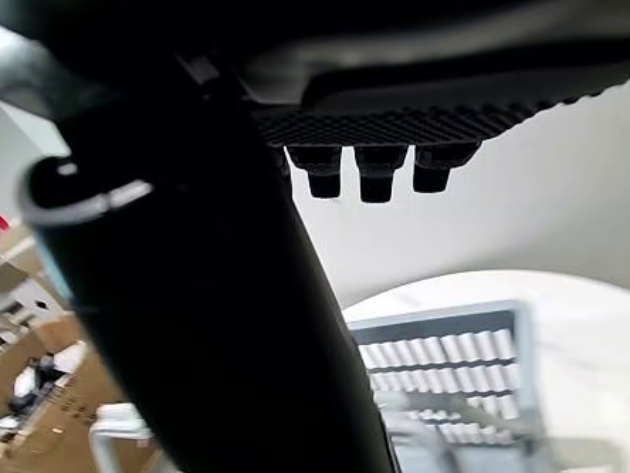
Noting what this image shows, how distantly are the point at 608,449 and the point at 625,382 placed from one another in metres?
0.081

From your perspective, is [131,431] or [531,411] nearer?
[531,411]

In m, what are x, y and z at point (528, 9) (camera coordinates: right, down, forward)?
(0.024, -0.025, 0.048)

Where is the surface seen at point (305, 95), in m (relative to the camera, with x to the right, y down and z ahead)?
(-0.001, -0.020, 0.063)

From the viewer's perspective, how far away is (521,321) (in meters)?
0.351

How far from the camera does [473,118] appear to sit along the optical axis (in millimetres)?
75

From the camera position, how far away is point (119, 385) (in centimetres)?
6.2

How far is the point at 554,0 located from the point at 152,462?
166.9cm

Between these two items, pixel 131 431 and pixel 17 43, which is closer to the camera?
pixel 17 43

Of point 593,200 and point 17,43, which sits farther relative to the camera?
point 593,200

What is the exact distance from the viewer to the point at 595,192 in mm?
580

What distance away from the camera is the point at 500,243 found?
65.6 centimetres

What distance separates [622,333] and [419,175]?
0.483 meters

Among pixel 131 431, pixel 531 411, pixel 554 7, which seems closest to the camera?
pixel 554 7

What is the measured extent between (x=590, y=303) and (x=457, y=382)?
252 millimetres

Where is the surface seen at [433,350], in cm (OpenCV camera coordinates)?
(11.7, 11.3, 40.8)

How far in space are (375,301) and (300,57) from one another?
2.450 ft

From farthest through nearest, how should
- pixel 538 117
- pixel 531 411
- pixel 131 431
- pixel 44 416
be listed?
pixel 44 416 > pixel 538 117 > pixel 131 431 > pixel 531 411

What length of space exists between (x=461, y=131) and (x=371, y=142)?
0.019 m

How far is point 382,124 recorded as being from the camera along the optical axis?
0.258 feet

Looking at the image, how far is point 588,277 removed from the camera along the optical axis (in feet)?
2.113

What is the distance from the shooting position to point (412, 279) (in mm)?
738

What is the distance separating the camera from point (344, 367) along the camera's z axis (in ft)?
0.228
